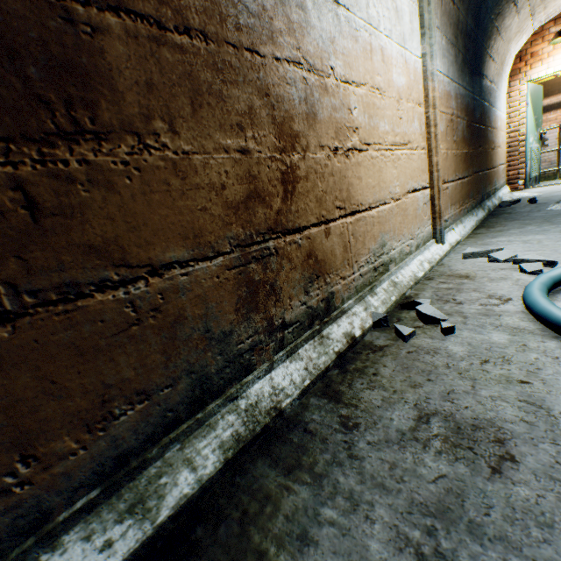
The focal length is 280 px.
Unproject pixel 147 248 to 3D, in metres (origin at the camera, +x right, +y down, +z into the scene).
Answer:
(-0.36, -0.09, 0.75)

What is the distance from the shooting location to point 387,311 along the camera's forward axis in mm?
1659

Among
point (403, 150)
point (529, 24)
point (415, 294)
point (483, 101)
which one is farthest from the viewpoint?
point (529, 24)

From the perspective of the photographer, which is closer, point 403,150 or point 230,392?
point 230,392

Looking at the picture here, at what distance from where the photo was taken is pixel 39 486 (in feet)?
1.99

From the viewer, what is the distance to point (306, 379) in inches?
44.7

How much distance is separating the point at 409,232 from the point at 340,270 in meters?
1.02

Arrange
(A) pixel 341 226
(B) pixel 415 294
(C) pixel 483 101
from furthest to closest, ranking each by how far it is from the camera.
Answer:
(C) pixel 483 101 > (B) pixel 415 294 > (A) pixel 341 226

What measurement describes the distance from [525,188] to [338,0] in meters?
7.12

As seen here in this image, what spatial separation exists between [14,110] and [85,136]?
12 centimetres

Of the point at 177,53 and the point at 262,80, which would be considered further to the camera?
the point at 262,80

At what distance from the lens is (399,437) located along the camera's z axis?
2.78ft

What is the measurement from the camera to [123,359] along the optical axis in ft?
2.35

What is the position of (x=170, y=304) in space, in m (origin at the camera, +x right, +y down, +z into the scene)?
(-0.31, 0.07, 0.80)

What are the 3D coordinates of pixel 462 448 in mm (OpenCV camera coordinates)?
(503, 464, 775)

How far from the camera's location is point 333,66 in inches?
53.0

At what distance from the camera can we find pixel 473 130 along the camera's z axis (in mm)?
3699

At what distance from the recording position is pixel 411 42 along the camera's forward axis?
6.71 ft

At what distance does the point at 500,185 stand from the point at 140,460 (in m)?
7.47

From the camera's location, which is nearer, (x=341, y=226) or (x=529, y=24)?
(x=341, y=226)

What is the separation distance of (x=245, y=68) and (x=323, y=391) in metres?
1.22

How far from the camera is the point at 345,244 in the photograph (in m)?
1.48

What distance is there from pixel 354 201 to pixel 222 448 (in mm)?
1299
